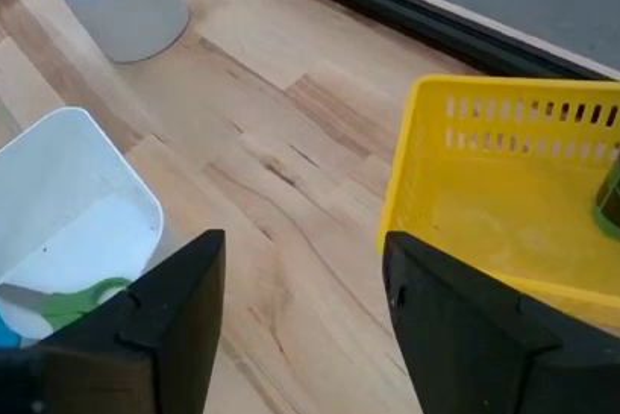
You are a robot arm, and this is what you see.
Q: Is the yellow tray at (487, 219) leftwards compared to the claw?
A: no
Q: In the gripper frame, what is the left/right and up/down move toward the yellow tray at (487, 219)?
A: right: 0.117m, then down: 0.068m
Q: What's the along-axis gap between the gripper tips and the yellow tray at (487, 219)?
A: 0.152m
